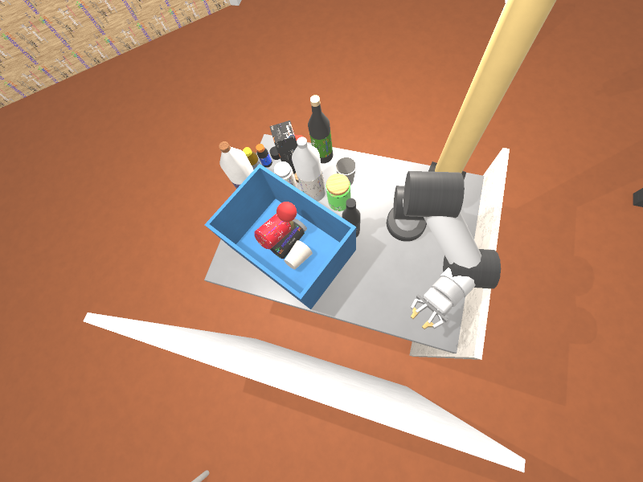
Input: Figure out whether the cup at (297, 255) or point (84, 383) is nearer the camera.
Output: cup at (297, 255)
Input: What's the distance from my viewpoint to the jar at (337, 191)? Use cm. A rough figure will do. Just the number.
Output: 106
Input: I want to know how far the cup at (297, 255) is from the bottle at (352, 214). Use cm. A rough figure will do. Just the number.
Output: 23
Input: So is the bottle at (352, 214) further from the camera than 200 cm, would you say?
Output: no
Input: Less than 150 cm between the lens and point (320, 179)?
Output: yes
Input: depth of point (302, 219)
Use cm. A rough figure will do. Just the number.
Output: 119
Input: Which is farther from the spot the photo was taken from, point (436, 217) or point (352, 249)?
Output: point (352, 249)
Input: how much behind point (278, 248) is point (454, 114)
Use cm. A rough figure will do. Just the number.
Output: 124
